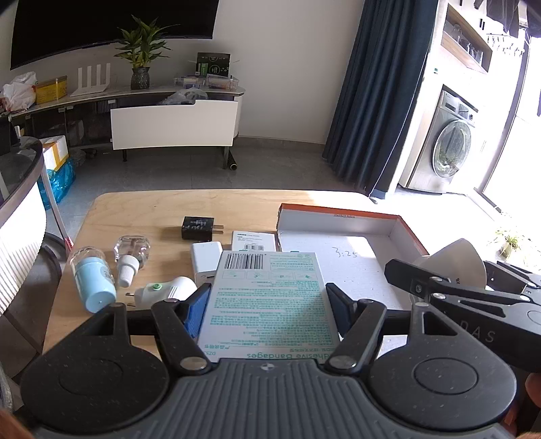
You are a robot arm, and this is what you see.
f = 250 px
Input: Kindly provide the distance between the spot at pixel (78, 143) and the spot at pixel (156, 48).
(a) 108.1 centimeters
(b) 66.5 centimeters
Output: (b)
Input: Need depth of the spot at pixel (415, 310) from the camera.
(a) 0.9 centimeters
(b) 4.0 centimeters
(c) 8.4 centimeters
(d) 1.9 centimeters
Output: (c)
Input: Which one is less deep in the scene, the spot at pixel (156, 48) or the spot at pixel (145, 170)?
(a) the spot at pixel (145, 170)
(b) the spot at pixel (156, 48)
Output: (b)
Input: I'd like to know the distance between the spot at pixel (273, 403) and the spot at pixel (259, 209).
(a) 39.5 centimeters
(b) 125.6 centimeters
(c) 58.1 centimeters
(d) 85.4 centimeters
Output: (a)
